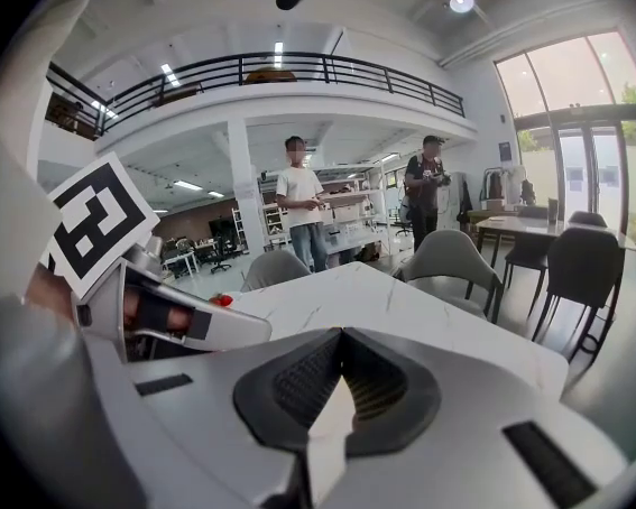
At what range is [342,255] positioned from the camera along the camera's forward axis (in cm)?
290.5

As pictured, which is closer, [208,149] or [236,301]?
[236,301]

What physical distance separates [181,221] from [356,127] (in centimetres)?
641.8

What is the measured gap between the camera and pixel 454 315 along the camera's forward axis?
0.876 feet

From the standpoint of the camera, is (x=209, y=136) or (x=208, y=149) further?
(x=208, y=149)

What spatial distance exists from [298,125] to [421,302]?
136.55 inches

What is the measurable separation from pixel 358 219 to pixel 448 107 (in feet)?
12.738

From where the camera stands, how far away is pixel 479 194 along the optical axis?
2984mm

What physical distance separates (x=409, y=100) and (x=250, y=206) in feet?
10.614

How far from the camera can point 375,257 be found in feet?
9.133

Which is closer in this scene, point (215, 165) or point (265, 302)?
point (265, 302)

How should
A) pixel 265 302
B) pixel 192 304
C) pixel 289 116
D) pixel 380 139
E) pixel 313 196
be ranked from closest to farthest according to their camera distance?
pixel 192 304, pixel 265 302, pixel 313 196, pixel 289 116, pixel 380 139

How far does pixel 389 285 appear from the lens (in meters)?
0.450

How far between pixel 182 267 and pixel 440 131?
340.24 inches

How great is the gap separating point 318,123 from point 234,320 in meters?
3.572

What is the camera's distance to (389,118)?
7.061ft

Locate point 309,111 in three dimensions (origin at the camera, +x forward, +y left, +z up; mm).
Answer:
(1904, 172, 1952)

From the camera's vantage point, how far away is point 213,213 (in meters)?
5.587

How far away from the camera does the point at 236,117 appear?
5.728ft

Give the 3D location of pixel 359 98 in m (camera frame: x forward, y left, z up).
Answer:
(1.943, -0.566, 2.378)

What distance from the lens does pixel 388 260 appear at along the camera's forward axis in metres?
2.667

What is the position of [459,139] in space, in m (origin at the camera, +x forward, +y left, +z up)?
(2.768, -3.371, 2.815)

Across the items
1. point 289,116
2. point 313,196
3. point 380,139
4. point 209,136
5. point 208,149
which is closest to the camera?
point 313,196
